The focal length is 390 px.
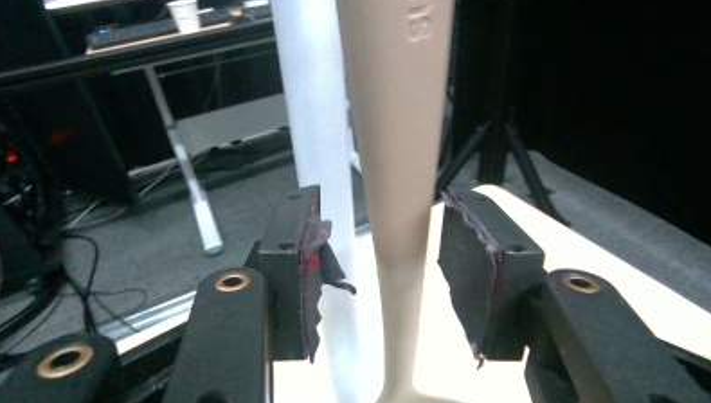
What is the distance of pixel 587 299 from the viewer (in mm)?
66

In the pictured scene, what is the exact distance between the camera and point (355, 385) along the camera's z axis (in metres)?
0.21

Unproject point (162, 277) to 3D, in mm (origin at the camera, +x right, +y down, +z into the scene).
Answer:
(-668, 266, 1332)

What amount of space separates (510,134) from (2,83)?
1.46 metres

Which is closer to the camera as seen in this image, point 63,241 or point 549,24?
point 549,24

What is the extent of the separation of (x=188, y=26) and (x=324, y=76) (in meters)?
1.20

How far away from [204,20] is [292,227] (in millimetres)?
1285

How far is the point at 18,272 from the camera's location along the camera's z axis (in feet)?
4.26

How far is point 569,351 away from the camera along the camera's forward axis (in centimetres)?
6.0

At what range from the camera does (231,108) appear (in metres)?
1.54

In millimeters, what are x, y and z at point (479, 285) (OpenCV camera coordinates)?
(26, 17, 82)

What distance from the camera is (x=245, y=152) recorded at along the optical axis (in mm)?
2004

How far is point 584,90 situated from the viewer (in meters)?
1.39

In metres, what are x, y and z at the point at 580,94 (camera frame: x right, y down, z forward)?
(0.801, -0.381, 1.406)

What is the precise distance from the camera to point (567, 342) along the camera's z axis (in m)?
0.06

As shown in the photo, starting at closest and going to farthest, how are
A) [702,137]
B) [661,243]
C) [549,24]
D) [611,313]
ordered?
[611,313], [702,137], [661,243], [549,24]

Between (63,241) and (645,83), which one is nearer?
(645,83)

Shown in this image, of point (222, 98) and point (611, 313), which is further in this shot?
point (222, 98)

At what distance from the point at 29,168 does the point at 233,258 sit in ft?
2.89

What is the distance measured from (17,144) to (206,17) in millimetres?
941

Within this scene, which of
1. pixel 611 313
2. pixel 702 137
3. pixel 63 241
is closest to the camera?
pixel 611 313

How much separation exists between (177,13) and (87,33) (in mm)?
510

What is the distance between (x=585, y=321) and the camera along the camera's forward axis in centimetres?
6.1
